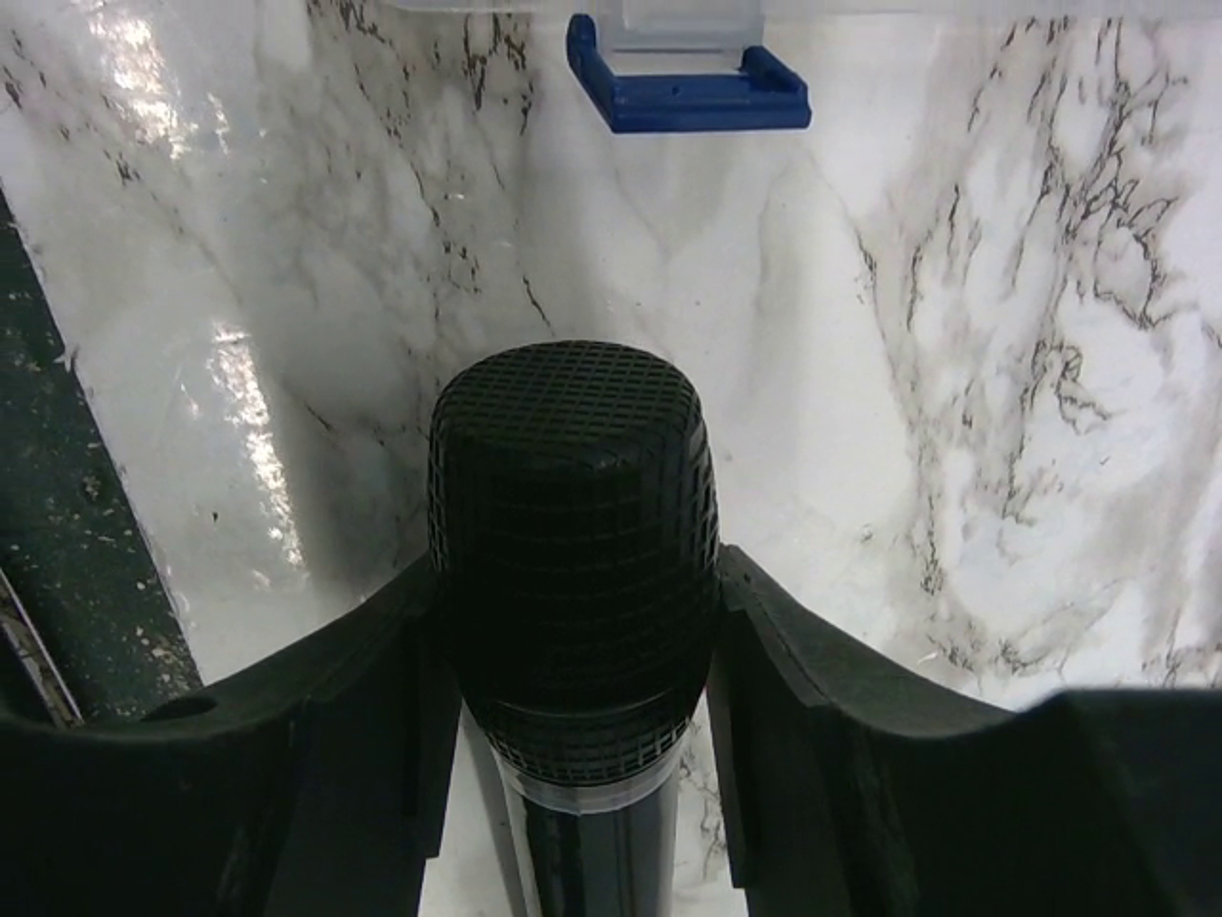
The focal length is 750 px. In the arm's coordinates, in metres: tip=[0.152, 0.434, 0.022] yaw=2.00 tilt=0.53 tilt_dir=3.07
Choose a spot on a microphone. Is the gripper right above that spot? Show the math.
Microphone: pixel (569, 463)
Where the gripper would land: (585, 561)
Error right in the picture ≈ -0.012 m
Error up in the picture ≈ 0.039 m
Picture right, in the arm's axes = (cos(yaw), sin(yaw)) = (cos(2.00), sin(2.00)) = (-0.416, 0.909)
Picture up, in the arm's axes = (-sin(yaw), cos(yaw)) = (-0.909, -0.416)
Move = error right × picture right + error up × picture up = -0.012 × (-0.416, 0.909) + 0.039 × (-0.909, -0.416) = (-0.030, -0.027) m
Target = tip + move = (0.152, 0.434) + (-0.030, -0.027) = (0.122, 0.407) m
Distance to move = √((-0.030)² + (-0.027)²) = 0.040 m
Lined up (within 0.02 m)? 0.040 ≥ 0.02, so no
